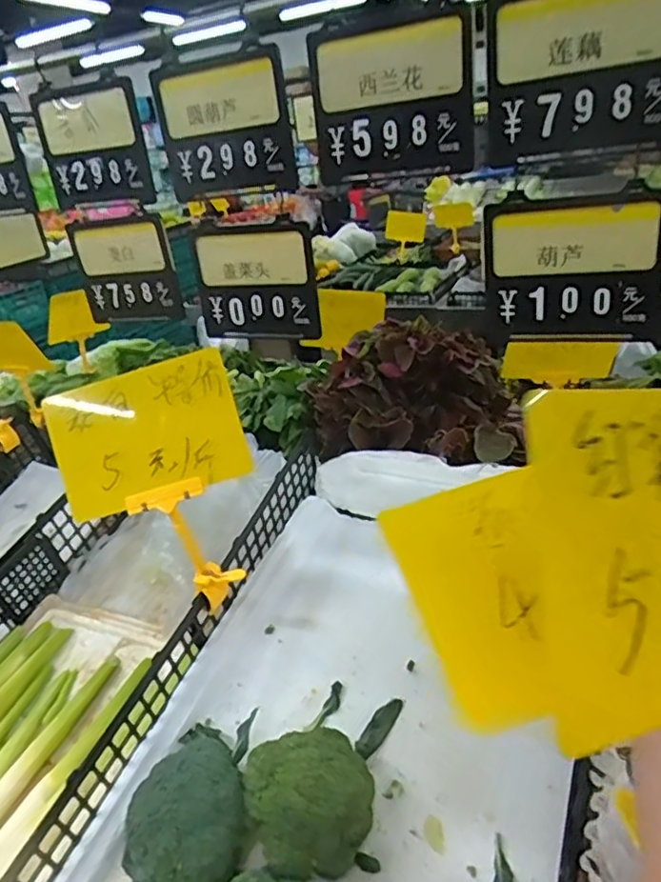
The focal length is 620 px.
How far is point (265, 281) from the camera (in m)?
1.045
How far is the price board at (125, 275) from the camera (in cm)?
117.6
